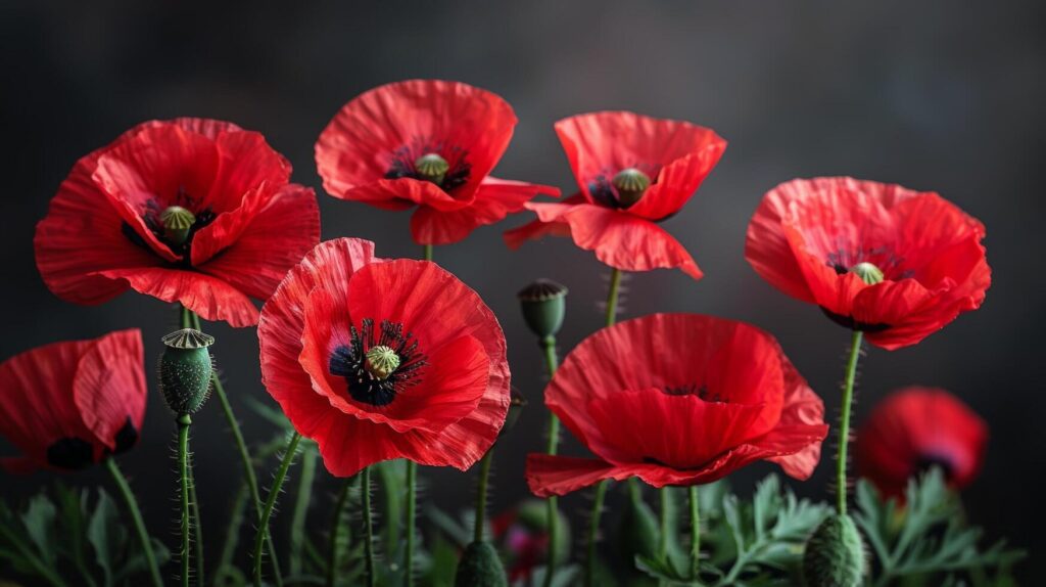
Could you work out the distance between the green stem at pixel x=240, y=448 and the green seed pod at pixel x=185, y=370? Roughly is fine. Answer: About 0.07 meters apart.
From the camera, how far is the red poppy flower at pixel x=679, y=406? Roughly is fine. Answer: It's 0.47 meters away.
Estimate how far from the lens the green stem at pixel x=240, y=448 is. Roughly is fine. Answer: 0.52 meters from the camera.
